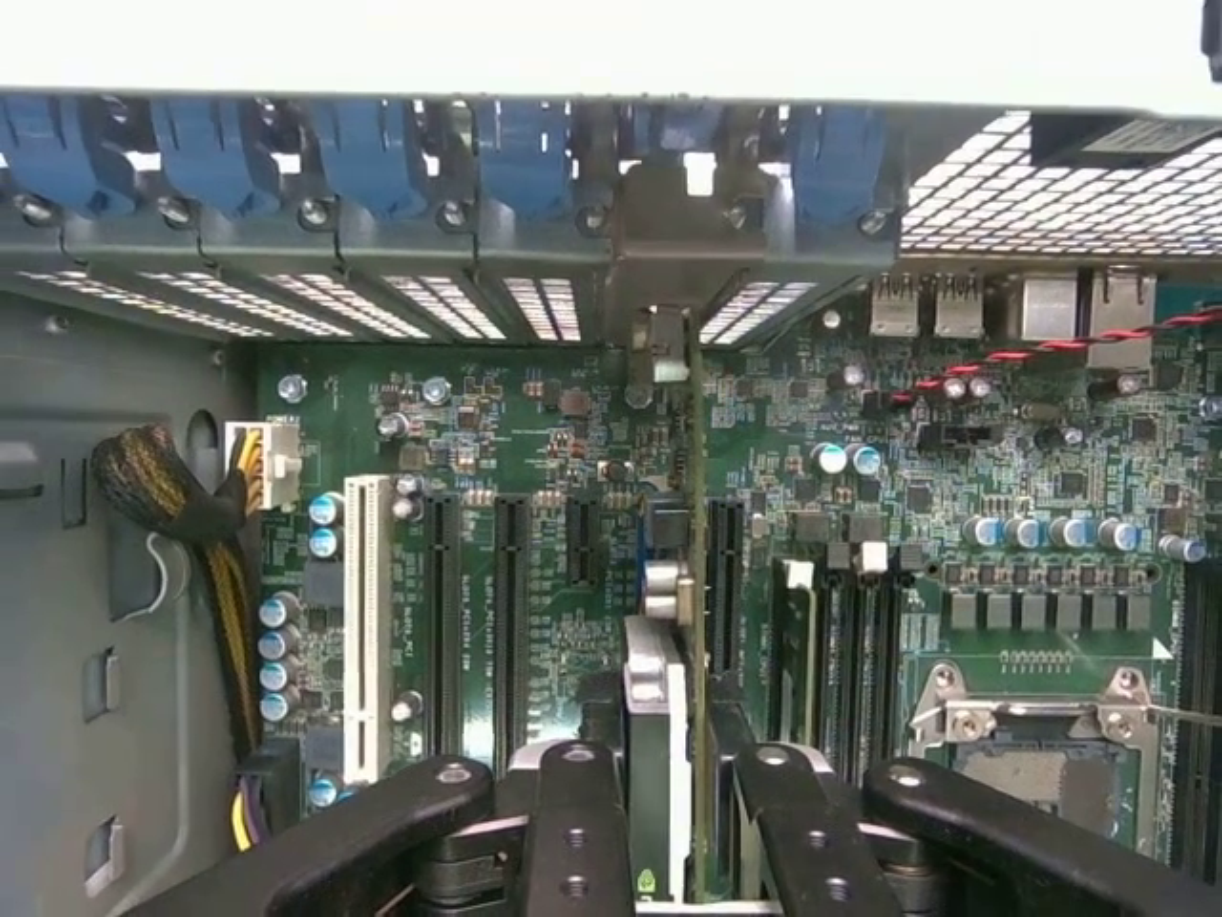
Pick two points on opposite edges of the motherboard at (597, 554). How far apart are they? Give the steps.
Actual size ≈ 27.3 cm
Opposite edges: (265, 535), (1184, 589)
Apparent size = √((1184 − 265)² + (589 − 535)²) = 921 px
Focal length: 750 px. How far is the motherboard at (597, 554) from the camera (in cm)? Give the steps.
Depth = focal length × actual size / apparent size = 750 × 27.3 / 921 = 22.2 cm
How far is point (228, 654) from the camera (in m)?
0.208
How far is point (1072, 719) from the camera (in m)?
0.222
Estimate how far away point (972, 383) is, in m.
0.208
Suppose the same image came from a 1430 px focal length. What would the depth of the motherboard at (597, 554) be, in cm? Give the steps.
Depth = focal length × actual size / apparent size = 1430 × 27.3 / 921 = 42.4 cm
